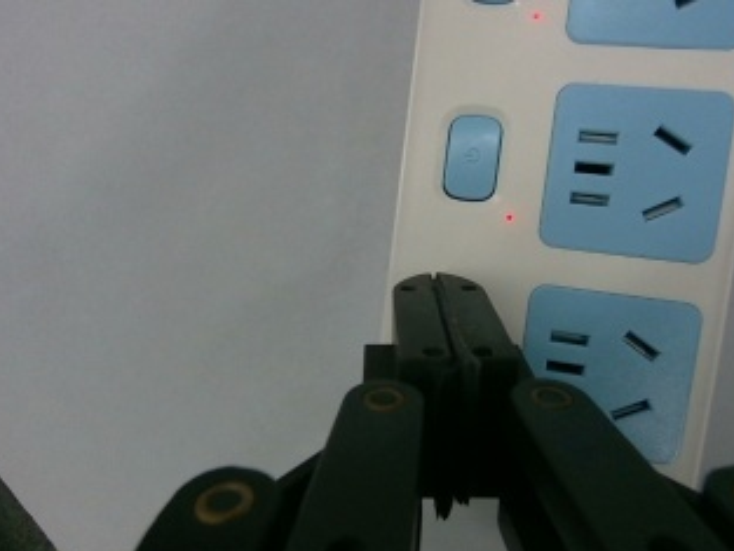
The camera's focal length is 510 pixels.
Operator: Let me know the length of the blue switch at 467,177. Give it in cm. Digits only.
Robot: 1.9
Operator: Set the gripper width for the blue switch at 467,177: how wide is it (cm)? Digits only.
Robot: 1.1
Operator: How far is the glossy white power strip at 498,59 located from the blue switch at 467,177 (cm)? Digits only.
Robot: 2.6
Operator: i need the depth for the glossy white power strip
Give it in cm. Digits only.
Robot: 10.8
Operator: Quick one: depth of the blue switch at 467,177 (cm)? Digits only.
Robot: 11.1
